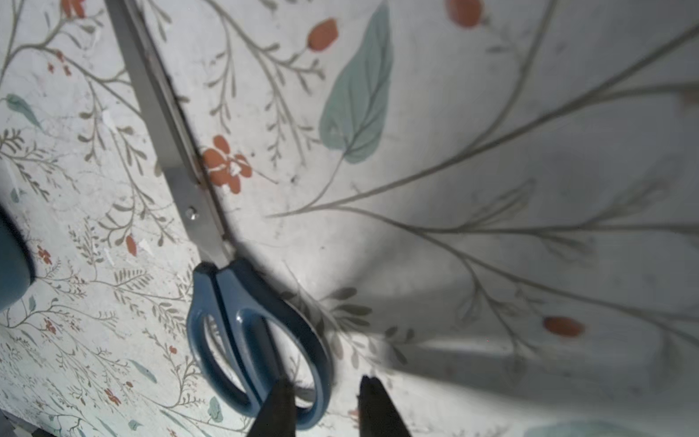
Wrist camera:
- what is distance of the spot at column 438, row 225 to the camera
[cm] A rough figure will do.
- about 8 centimetres
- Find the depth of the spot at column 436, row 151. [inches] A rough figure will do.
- about 3 inches
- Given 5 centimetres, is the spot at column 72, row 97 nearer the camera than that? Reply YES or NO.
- NO
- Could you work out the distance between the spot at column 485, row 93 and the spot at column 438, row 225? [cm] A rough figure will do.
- about 3 centimetres
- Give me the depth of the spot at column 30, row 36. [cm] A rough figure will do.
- about 11 centimetres
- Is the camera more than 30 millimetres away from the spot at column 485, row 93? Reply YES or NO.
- YES
